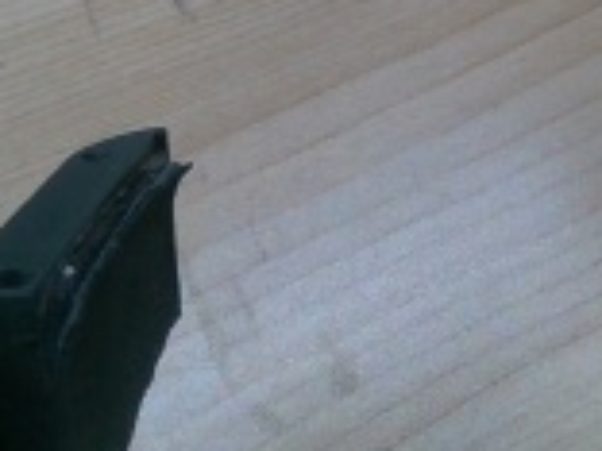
> Tell which is farther away: point 98,40 or point 5,352. Return JSON.
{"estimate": "point 98,40"}
> Please report the distance between the lens and point 283,252. Report lengths in centimetres. A rough figure will do. Return JSON.
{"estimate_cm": 18}
> Which has more distance from the camera: point 32,55 or point 140,441? Return JSON.
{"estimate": "point 32,55"}
> How far is point 55,121 from me, looking through this camera? Report lengths in centimetres. A rough figure will do. Return JSON.
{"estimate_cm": 19}
